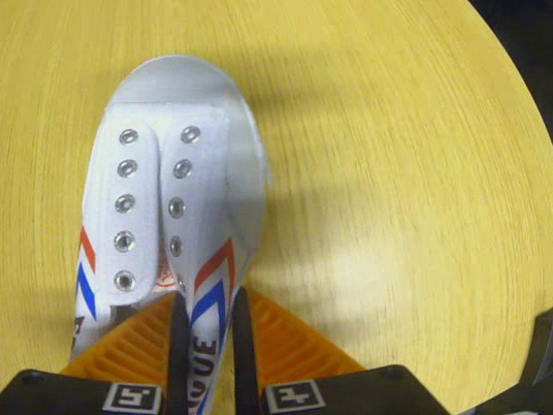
how far away is the round wooden table seen at <371, 118> from the camera in this shot
In mm, please. Just the number.
Answer: 186
I want to know how far pixel <42, 352> is from the camera. In mm, please. Just the number.
Answer: 152
Where along the depth axis is pixel <120, 400>, counting from the camera? In mm, please. Just the number.
Answer: 67
Which is farther out, pixel <25, 357> or pixel <103, 298>?
Answer: pixel <25, 357>
Pixel <42, 352> is how far from pixel <444, 2>? In mm, please. Just the number.
Answer: 418
Can you tell me whether pixel <264, 8> or pixel <58, 294> is closer to the camera?
Answer: pixel <58, 294>
The round wooden table seen at <371, 118> and pixel <58, 294>: distance? In mm, please. Just the number.
Answer: 216
